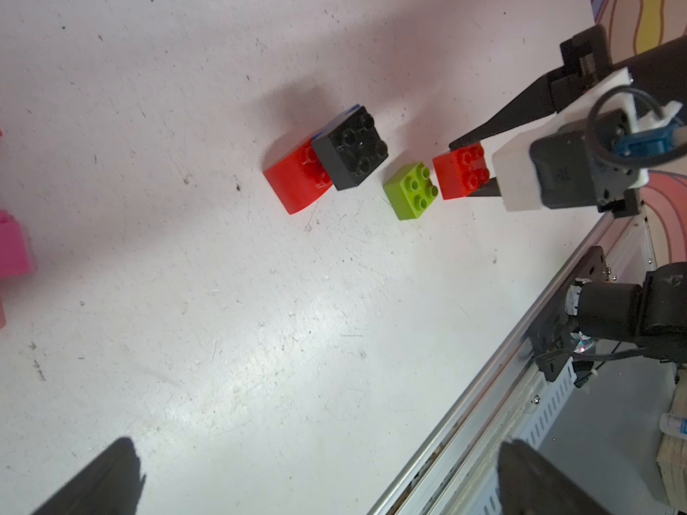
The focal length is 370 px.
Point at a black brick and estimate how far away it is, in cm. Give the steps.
Pixel: (349, 147)
Opposite edges: (333, 119), (368, 176)
Apparent span = √((368 - 333)² + (176 - 119)²) = 67 px
Real span ≈ 3.5 cm
Depth = focal length × real span / apparent span = 370 × 3.5 / 67 = 19.3 cm
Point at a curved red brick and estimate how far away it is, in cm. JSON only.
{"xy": [294, 183], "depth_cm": 22.8}
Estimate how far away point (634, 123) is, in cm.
16.1
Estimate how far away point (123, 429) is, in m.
0.188
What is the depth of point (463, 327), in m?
0.344
